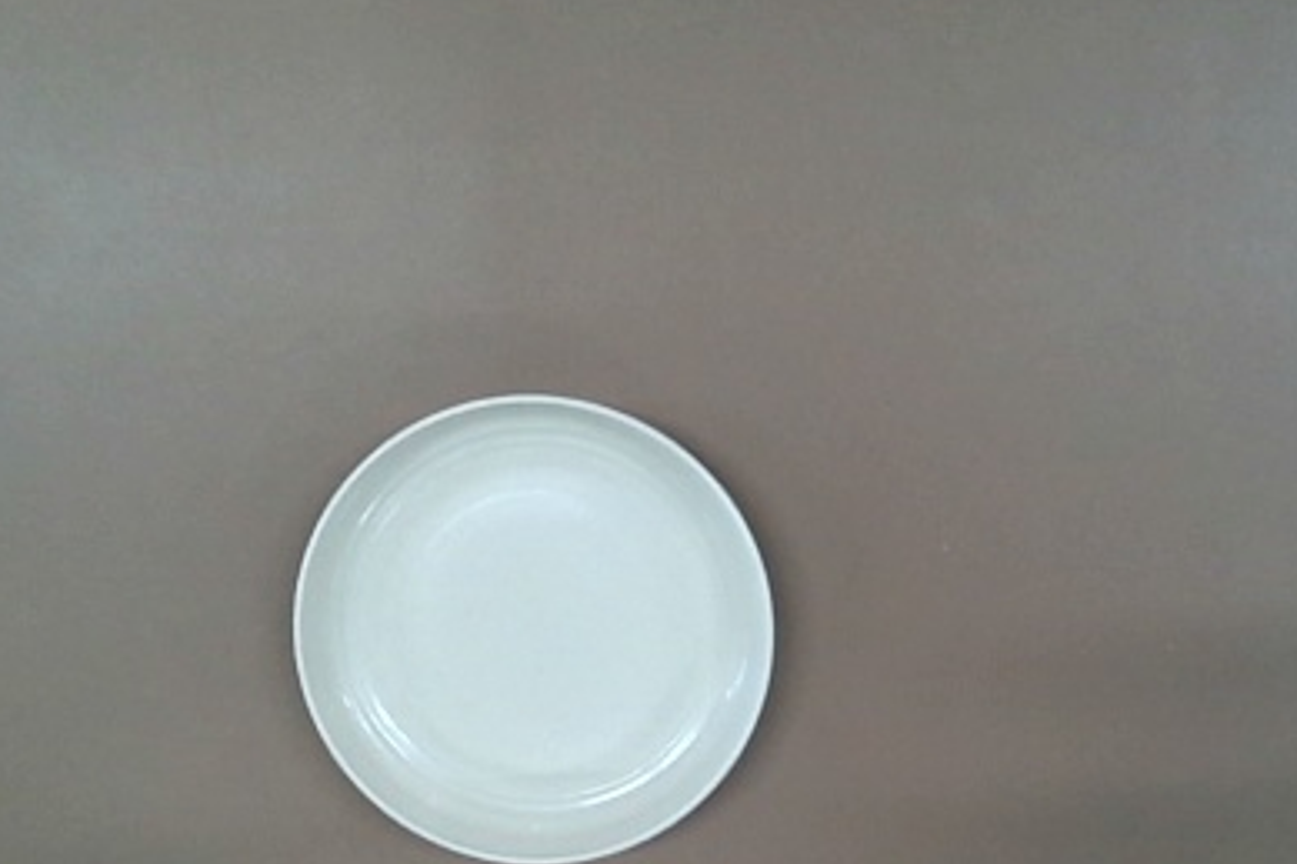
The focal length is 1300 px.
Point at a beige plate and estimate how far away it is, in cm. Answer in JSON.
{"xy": [535, 635], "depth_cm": 55.6}
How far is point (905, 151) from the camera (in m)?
0.525
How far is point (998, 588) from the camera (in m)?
0.556
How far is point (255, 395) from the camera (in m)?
0.546
